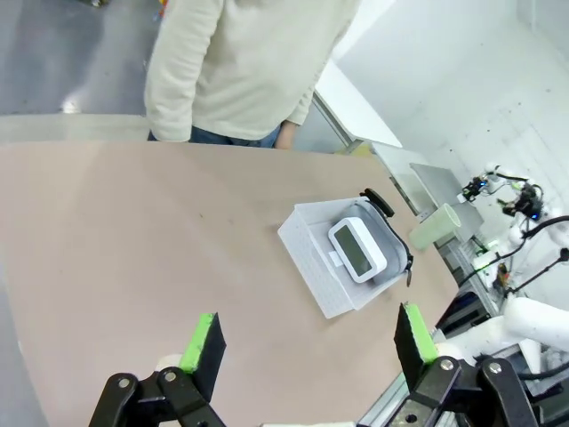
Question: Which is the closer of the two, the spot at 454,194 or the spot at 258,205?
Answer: spot at 258,205

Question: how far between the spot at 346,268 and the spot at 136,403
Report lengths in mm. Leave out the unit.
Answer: 634

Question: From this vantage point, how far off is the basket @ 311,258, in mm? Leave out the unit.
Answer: 566

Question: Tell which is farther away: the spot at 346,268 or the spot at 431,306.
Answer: spot at 431,306

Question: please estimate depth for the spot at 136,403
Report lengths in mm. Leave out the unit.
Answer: 82

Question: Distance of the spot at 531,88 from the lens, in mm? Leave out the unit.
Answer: 2177

